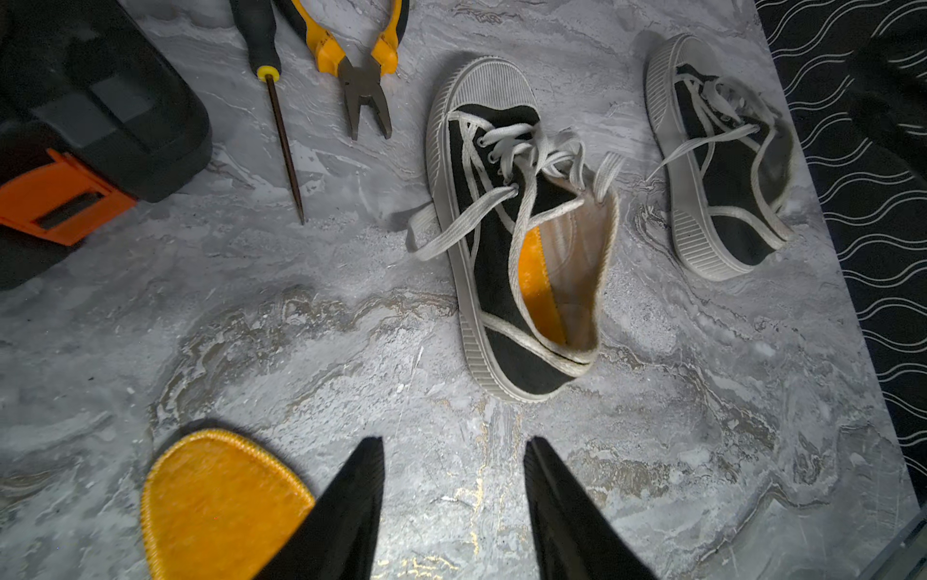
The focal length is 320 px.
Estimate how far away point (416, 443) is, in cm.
22.1
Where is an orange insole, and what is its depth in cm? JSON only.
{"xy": [532, 264], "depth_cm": 23.6}
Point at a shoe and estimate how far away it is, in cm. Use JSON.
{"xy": [725, 141], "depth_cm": 30.2}
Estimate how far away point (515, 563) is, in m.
0.23
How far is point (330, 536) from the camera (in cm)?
6.1
